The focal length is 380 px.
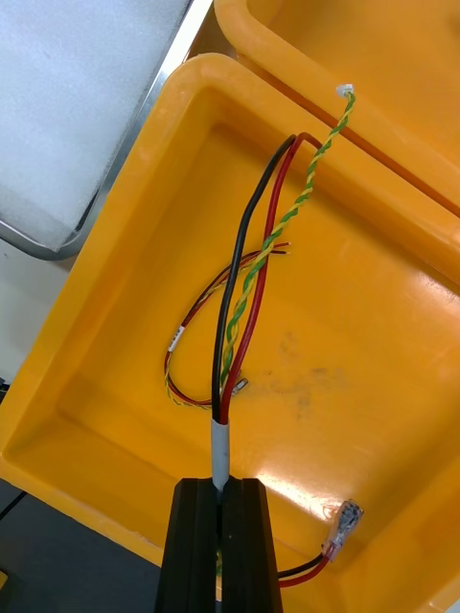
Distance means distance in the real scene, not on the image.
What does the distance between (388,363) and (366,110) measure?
182 mm

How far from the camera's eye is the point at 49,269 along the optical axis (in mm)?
291

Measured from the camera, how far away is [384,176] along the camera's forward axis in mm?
190

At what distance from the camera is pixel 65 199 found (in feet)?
0.874

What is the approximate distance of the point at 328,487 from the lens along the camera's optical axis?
0.321 meters

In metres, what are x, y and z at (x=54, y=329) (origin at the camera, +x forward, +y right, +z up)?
(0.231, -0.103, -0.015)

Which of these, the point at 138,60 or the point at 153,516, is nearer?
the point at 138,60

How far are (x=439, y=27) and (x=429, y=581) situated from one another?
368 mm

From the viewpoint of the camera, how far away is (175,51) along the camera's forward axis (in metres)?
0.224

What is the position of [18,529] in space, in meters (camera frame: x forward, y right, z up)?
(1.328, -0.722, -0.794)

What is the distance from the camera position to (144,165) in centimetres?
19.9

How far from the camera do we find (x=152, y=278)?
0.926ft

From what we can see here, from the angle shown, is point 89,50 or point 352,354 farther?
point 352,354

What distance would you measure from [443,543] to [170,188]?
12.67 inches

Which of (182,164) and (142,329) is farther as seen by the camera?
(142,329)

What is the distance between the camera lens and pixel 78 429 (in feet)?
1.045

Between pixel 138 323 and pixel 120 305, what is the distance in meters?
0.020

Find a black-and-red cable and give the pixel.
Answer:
[258,299]
